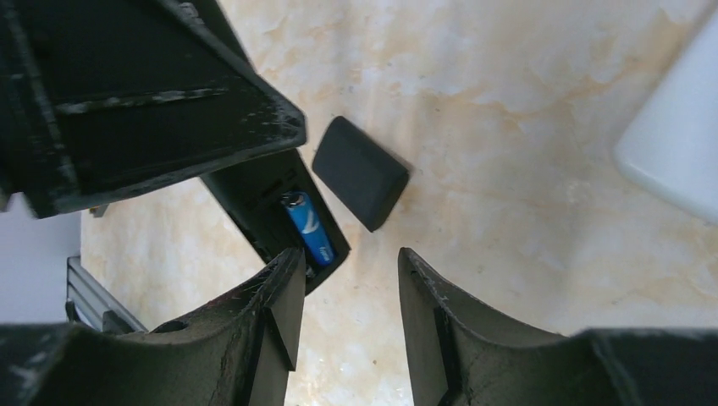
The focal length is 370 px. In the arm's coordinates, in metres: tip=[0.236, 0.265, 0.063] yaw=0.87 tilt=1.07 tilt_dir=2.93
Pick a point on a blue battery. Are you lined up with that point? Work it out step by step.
Blue battery: pixel (295, 200)
Where the gripper would land, going straight down: (415, 246)
Error right in the picture: about -0.022 m
Error up in the picture: about 0.022 m
Picture right, in the arm's axes = (cos(yaw), sin(yaw)) = (cos(0.87), sin(0.87)) = (0.645, 0.764)
Picture up, in the arm's axes = (-sin(yaw), cos(yaw)) = (-0.764, 0.645)
Move = error right * picture right + error up * picture up = -0.022 * (0.645, 0.764) + 0.022 * (-0.764, 0.645) = (-0.031, -0.003) m
Target = tip + move = (0.236, 0.265) + (-0.031, -0.003) = (0.205, 0.262) m
Distance to move = sqrt((-0.031)^2 + (-0.003)^2) = 0.031 m
Lined up (within 0.02 m)? 0.031 >= 0.02, so no
